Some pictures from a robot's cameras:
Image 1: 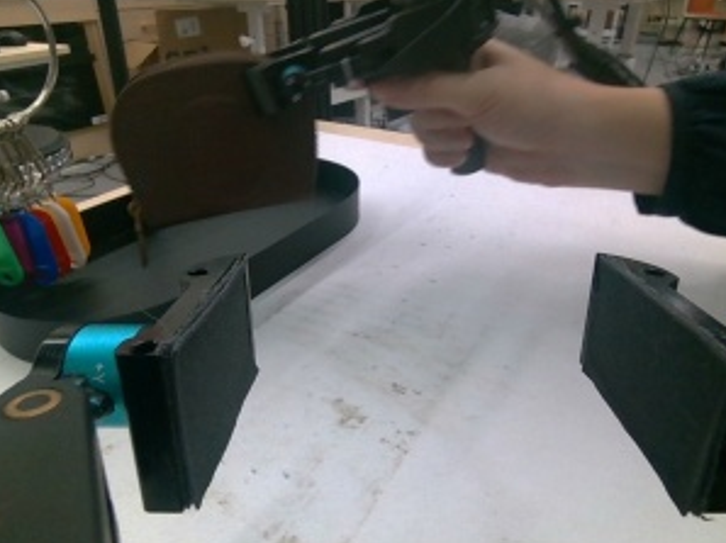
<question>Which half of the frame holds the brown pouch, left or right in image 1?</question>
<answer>left</answer>
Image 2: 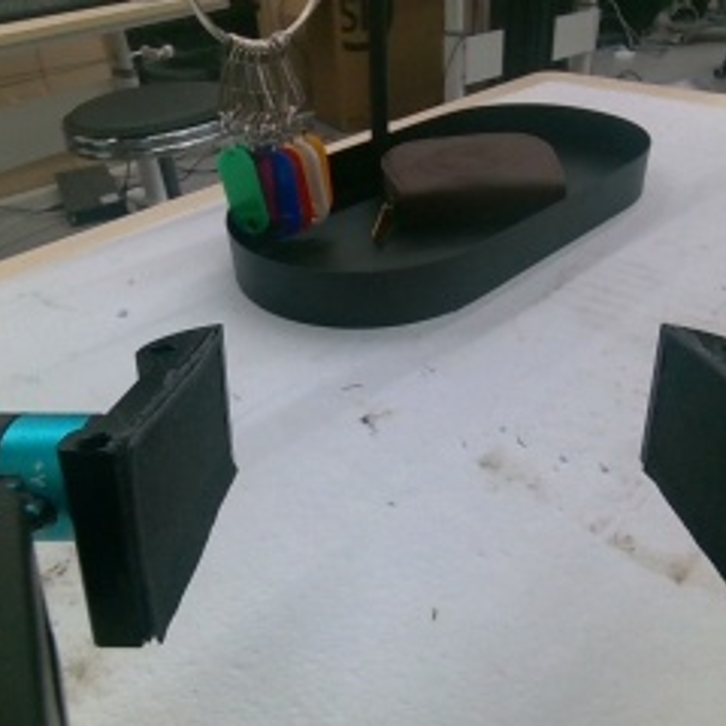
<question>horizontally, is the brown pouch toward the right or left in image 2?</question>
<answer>right</answer>
